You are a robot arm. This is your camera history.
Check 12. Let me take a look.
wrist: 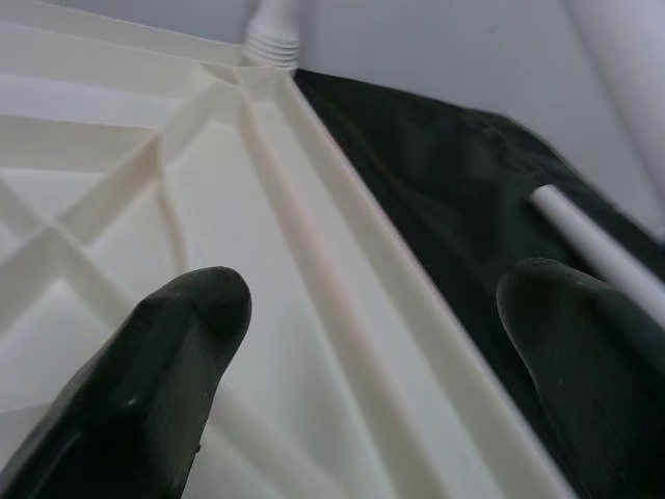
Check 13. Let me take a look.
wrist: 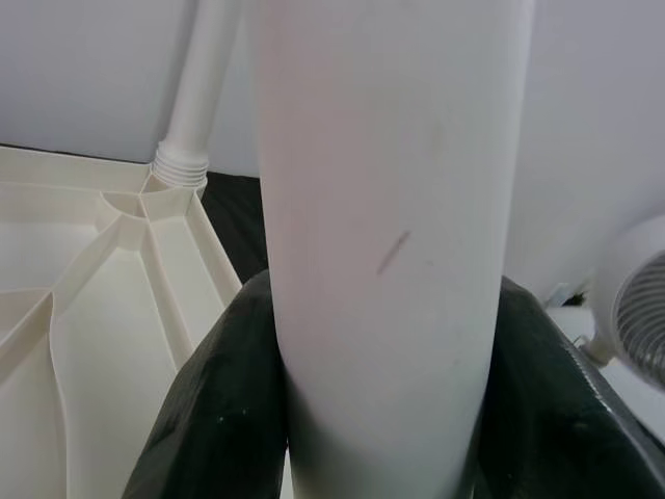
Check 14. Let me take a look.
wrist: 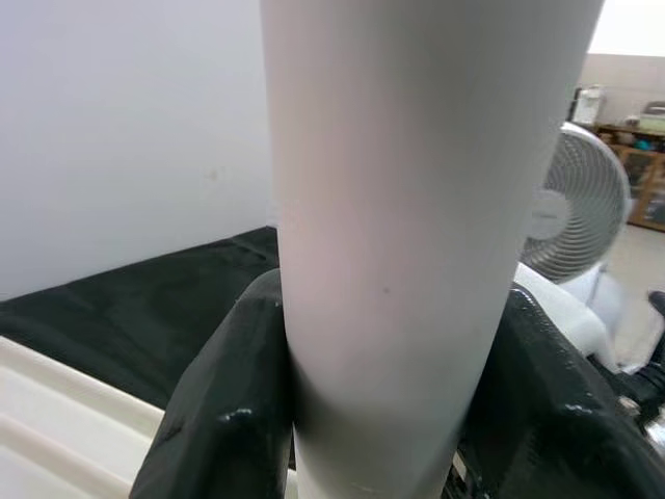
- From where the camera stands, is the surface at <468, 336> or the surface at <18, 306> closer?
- The surface at <468, 336>.
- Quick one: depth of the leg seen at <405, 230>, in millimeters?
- Approx. 52 millimetres.
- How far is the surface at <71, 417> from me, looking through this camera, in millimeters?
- Approx. 310 millimetres.
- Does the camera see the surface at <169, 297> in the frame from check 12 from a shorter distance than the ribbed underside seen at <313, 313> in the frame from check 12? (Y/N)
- Y.
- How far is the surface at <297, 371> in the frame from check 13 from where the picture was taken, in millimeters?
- Approx. 62 millimetres.
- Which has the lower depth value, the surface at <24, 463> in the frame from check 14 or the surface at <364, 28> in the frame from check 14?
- The surface at <364, 28> in the frame from check 14.
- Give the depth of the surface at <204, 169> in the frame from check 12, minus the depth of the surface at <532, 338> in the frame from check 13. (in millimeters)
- 202 millimetres.
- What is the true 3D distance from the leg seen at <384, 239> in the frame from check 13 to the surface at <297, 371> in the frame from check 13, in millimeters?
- Approx. 24 millimetres.
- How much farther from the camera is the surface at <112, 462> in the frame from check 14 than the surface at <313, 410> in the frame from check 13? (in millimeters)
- 218 millimetres.
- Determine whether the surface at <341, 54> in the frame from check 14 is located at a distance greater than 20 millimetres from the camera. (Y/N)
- Y.
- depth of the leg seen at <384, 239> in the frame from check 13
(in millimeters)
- Approx. 54 millimetres.
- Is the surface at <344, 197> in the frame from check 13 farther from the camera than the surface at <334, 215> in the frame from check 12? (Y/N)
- N.
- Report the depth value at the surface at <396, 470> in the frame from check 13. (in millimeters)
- Approx. 62 millimetres.
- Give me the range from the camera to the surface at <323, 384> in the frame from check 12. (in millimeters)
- Approx. 187 millimetres.
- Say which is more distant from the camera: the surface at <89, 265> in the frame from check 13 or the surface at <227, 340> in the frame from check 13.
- The surface at <89, 265> in the frame from check 13.
